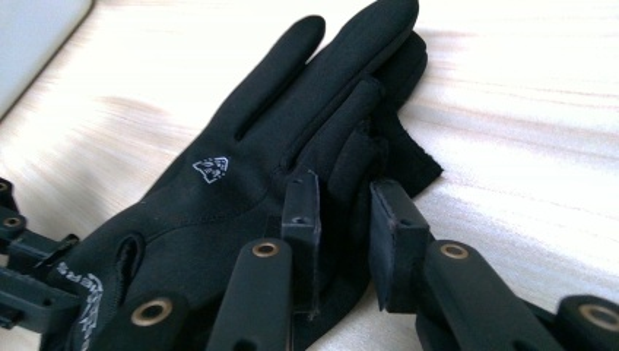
nearer item, the glove located at (241, 182) vs the point at (358, 237):
point at (358, 237)
which farther the point at (155, 204) vs the point at (367, 252):
point at (155, 204)
straight-line distance the glove located at (241, 182) to the point at (37, 318) (centimeters):
9.4
